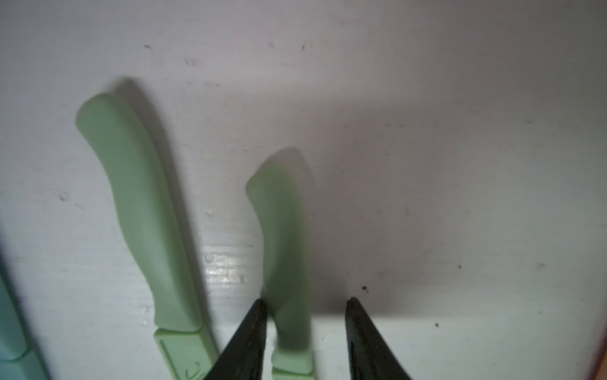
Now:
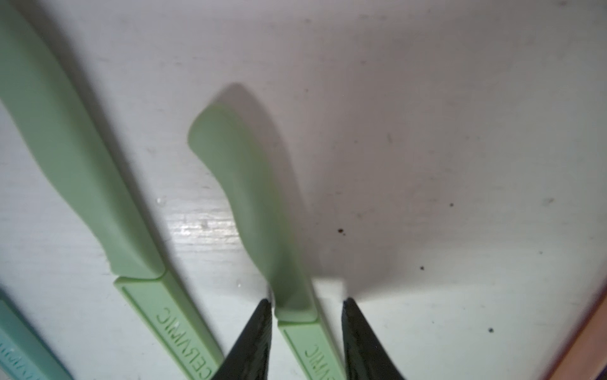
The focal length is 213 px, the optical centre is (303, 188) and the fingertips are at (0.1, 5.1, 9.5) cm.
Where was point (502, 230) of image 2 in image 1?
[502, 289]
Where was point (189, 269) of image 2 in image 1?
[221, 322]
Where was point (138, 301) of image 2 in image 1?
[172, 355]
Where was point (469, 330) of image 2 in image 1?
out of view
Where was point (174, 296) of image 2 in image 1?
[207, 350]
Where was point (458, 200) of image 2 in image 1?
[464, 262]
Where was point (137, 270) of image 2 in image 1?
[179, 323]
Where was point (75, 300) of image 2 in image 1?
[106, 352]
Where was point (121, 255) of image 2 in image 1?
[167, 307]
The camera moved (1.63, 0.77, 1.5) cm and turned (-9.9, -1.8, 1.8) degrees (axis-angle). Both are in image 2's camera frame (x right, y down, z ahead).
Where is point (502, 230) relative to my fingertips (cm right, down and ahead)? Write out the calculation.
Match in image 1: (502, 289)
Lens distortion: small, but non-square pixels can throw off triangulation
Depth ≈ 8.7 cm
Right of the camera = (x - centre x) × depth / focal length = (502 - 303) × 8.7 / 213 = 8.1 cm
Down from the camera = (y - centre y) × depth / focal length = (230 - 188) × 8.7 / 213 = 1.7 cm
From the fingertips = (right, down, depth) - fingertips = (8.1, 1.7, 8.7) - (0.1, 5.1, 9.5) = (8.0, -3.4, -0.8) cm
Would closing now pinch that exact spot? no
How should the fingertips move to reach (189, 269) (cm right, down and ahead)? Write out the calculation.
Match in image 1: (221, 322)
Lens distortion: small
With the camera's turn undone = (221, 322) rotated by (9.9, 1.8, -1.8) degrees = (239, 276)
Shift in x = 239 - 189 = 50 px
Pixels from centre = 239 - 303 = -64 px
Depth = (focal length × move right - pixels from centre × move ahead) / shift = (213 × 1.63 - (-64) × 1.5) / 50 = (347.19 - (-96)) / 50 = 443.19 / 50 = 8.9 cm
Right of the camera ≈ -4.8 cm
Down from the camera ≈ 3.2 cm
From the fingertips = (right, down, depth) - fingertips = (-4.8, 3.2, 8.9) - (0.1, 5.1, 9.5) = (-4.9, -1.9, -0.6) cm
Would closing now pinch that exact spot? no
